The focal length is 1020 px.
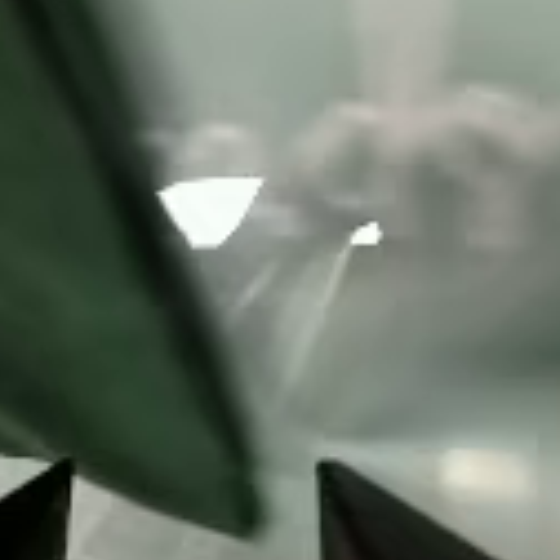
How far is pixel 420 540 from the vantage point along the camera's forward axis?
6.14 inches

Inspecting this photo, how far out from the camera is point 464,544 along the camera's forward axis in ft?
0.509

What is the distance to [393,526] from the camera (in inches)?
6.35

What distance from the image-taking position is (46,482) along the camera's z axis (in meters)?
0.176

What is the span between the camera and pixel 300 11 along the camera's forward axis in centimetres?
13.5

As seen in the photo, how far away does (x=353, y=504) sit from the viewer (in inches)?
6.80

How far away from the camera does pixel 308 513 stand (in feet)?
0.730

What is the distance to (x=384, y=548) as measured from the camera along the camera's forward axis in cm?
15.5
